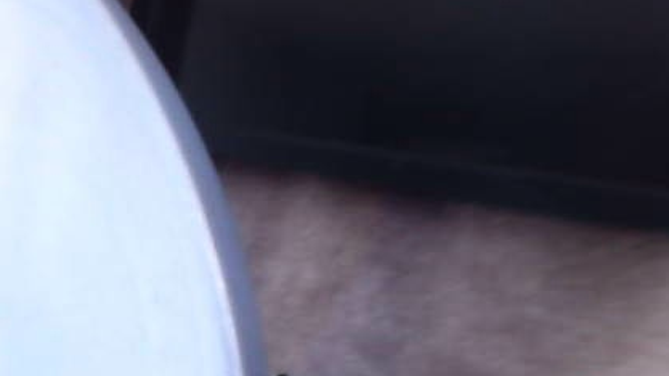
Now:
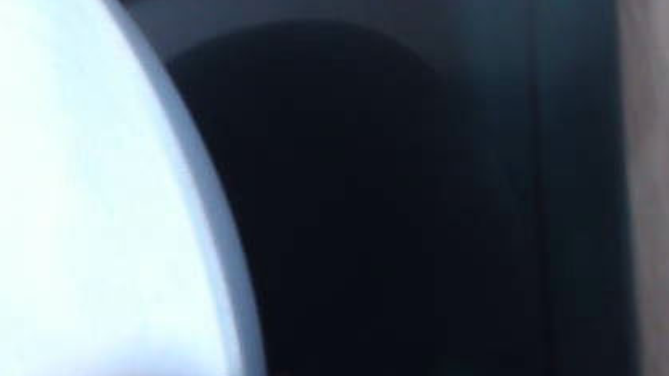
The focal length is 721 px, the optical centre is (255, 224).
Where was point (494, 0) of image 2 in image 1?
out of view
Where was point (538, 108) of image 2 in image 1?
out of view
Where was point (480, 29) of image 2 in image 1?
out of view
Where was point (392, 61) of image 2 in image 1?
out of view
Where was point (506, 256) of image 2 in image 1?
out of view
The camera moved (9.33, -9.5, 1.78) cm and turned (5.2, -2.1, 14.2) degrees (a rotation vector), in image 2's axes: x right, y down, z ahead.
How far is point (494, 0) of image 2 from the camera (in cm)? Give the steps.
Match in image 1: out of view, so can't triangulate
Depth ≈ 12.7 cm
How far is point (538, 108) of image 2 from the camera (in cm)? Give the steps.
Match in image 1: out of view, so can't triangulate
Depth ≈ 12.2 cm
